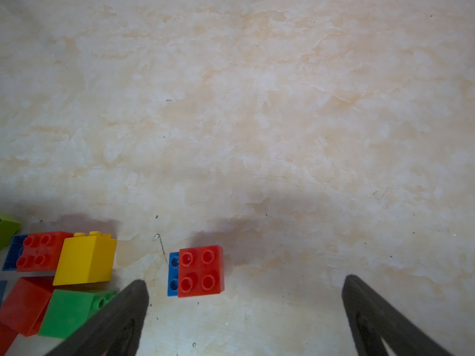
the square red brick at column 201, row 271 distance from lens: 15.4 cm
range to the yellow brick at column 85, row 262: 18.7 cm
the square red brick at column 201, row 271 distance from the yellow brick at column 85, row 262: 11.9 cm
